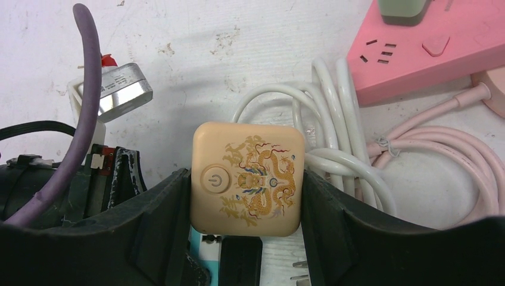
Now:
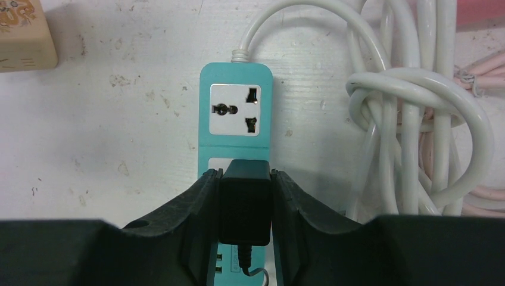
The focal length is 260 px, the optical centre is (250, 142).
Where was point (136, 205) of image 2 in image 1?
hidden
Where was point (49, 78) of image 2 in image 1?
hidden
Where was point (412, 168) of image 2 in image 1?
hidden
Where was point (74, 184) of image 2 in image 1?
hidden
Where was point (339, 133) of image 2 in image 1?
hidden
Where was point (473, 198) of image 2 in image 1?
hidden
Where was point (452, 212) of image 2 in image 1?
hidden
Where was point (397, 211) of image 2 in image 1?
hidden
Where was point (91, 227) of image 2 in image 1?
on the gripper
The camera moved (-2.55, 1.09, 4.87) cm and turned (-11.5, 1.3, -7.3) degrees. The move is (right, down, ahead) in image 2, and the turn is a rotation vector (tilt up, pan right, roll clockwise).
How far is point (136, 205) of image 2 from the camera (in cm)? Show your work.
Same point in image 1: hidden, so can't triangulate
Depth by eye ≈ 23.6 cm
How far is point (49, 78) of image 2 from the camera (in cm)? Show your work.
Same point in image 1: hidden, so can't triangulate
Depth by eye ≈ 24.8 cm
